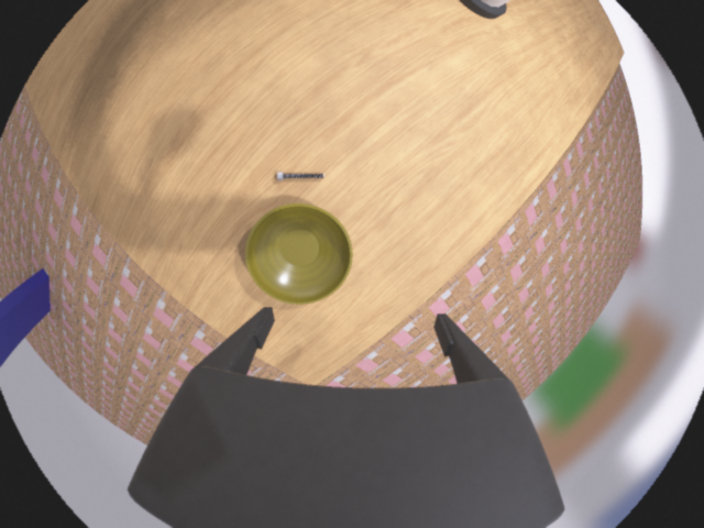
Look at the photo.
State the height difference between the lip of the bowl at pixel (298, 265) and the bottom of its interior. approx. 27 millimetres
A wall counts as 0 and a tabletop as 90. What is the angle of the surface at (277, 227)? approx. 55 deg
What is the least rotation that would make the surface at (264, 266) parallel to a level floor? approx. 42 deg
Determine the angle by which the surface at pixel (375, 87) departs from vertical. approx. 90 deg
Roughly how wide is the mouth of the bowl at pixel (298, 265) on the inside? approx. 98 millimetres
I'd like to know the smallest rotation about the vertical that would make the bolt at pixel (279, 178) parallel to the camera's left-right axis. approx. 3 deg
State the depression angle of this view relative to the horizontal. approx. 64 deg
